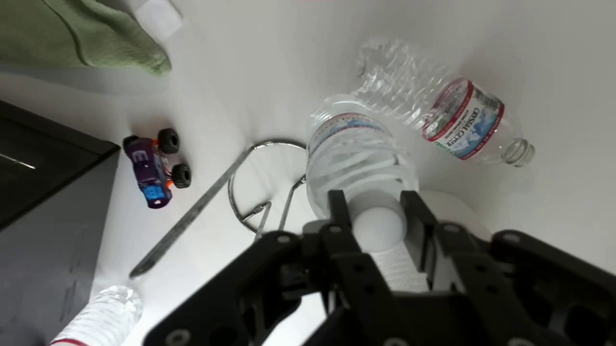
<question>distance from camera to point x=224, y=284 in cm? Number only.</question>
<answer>9.7</answer>
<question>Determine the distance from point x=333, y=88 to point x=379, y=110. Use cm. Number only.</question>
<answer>5.8</answer>
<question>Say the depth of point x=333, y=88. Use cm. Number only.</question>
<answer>38.3</answer>
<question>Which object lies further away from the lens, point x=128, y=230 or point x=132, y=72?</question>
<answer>point x=128, y=230</answer>
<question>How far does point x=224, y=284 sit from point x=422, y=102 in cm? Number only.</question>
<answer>28.6</answer>
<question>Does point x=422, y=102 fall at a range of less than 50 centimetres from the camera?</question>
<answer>Yes.</answer>
